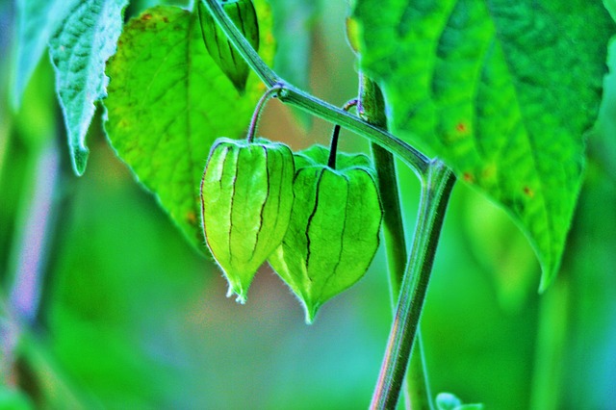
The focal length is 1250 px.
width check, the green leaf at [175, 107] vs 20 mm: is it wider
Answer: yes
Can u tell how long the green lantern-shaped husk at [328, 228] is
Answer: Physically, the green lantern-shaped husk at [328, 228] is about 37 mm in length.
Tell me the distance from the camera to the green lantern-shaped husk at [328, 228].
Answer: The green lantern-shaped husk at [328, 228] appears at a camera distance of 272 mm.
